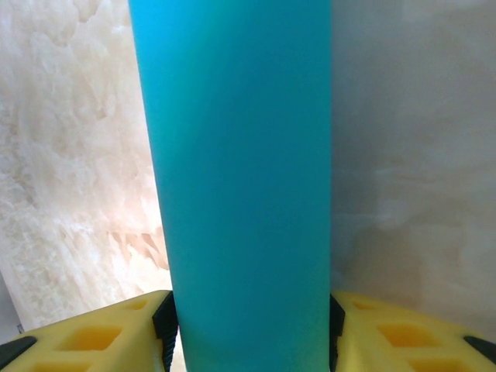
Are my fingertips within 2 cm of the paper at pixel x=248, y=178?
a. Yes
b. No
b

